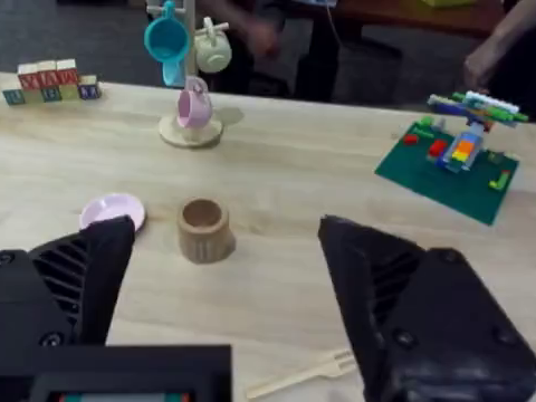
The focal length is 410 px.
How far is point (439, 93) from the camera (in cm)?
229.2
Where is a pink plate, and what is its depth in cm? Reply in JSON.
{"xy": [114, 206], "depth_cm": 53.0}
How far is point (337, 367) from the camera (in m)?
0.39
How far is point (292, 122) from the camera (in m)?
0.67
